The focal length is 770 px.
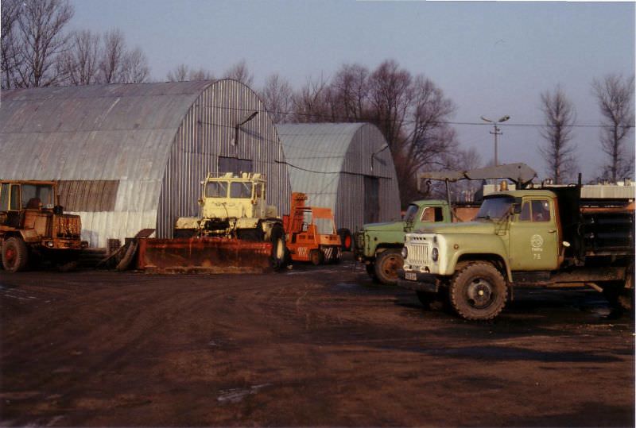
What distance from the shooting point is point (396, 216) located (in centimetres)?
5081

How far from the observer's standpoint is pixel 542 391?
782cm

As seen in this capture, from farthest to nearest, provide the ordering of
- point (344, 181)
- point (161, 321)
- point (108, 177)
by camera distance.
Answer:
1. point (344, 181)
2. point (108, 177)
3. point (161, 321)

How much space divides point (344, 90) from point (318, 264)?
149 feet

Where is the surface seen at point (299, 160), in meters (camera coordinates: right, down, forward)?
(-1.07, -3.06, 44.34)

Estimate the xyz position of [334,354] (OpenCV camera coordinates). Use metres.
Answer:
(0.21, 1.80, 9.88)

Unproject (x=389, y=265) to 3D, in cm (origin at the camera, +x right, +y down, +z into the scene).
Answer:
(190, 137, 2038)

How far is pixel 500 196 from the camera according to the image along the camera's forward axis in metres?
14.6

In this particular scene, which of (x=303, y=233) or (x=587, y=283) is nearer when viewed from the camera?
(x=587, y=283)

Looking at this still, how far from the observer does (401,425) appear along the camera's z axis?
655 cm

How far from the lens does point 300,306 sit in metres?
15.4

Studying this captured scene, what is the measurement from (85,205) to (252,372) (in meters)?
21.9

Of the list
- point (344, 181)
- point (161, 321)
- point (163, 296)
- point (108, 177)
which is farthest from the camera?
point (344, 181)

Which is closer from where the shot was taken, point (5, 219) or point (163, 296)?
point (163, 296)

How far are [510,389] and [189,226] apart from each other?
18547mm

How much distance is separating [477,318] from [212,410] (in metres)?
7.49

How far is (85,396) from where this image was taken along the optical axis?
24.4 feet

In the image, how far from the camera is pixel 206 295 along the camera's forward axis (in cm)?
1686

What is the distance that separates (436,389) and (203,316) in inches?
254

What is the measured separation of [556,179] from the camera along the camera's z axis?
55594mm

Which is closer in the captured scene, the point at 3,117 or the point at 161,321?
the point at 161,321

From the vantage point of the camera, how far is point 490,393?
774cm

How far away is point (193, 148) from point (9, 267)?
895 centimetres
